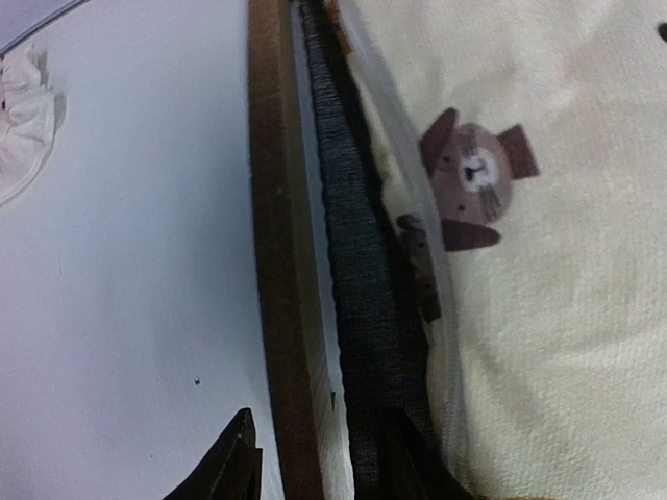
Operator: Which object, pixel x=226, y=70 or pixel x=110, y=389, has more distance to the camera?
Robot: pixel x=226, y=70
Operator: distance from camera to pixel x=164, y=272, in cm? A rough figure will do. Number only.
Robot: 19
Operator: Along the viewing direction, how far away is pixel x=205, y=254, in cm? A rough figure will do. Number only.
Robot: 19
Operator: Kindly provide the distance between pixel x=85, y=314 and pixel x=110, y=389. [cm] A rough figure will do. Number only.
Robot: 5
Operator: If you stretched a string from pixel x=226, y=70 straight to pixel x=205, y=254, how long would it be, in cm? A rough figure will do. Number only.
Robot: 13
